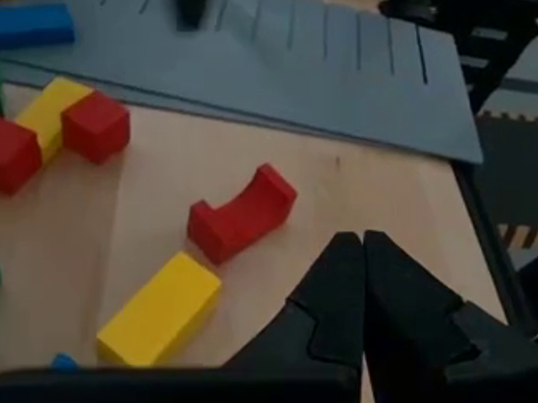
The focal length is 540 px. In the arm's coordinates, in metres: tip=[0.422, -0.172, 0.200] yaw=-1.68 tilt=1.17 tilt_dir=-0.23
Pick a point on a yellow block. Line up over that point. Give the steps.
Yellow block: at (160, 318)
Where the gripper would land: below the image
Offset right in the image ≈ -0.042 m
Offset up in the image ≈ 0.072 m
Image right, in the arm's axes = (cos(yaw), sin(yaw)) = (cos(-1.68), sin(-1.68)) = (-0.109, -0.994)
Image up, in the arm's axes = (-sin(yaw), cos(yaw)) = (0.994, -0.109)
Move = offset right × image right + offset up × image up = -0.042 × (-0.109, -0.994) + 0.072 × (0.994, -0.109) = (0.076, 0.034) m
Target = tip + move = (0.422, -0.172) + (0.076, 0.034) = (0.498, -0.138) m
Length of the move = √(0.076² + 0.034²) = 0.083 m
Lined up already (within 0.02 m)? 0.083 ≥ 0.02, so no
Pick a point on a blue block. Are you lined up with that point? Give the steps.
Blue block: at (7, 27)
Where the gripper would land: below the image
Offset right in the image ≈ -0.193 m
Offset up in the image ≈ 0.280 m
Image right, in the arm's axes = (cos(yaw), sin(yaw)) = (cos(-1.68), sin(-1.68)) = (-0.109, -0.994)
Image up, in the arm's axes = (-sin(yaw), cos(yaw)) = (0.994, -0.109)
Move = offset right × image right + offset up × image up = -0.193 × (-0.109, -0.994) + 0.280 × (0.994, -0.109) = (0.299, 0.161) m
Target = tip + move = (0.422, -0.172) + (0.299, 0.161) = (0.721, -0.011) m
Length of the move = √(0.299² + 0.161²) = 0.340 m
Lined up (within 0.02 m)? 0.340 ≥ 0.02, so no
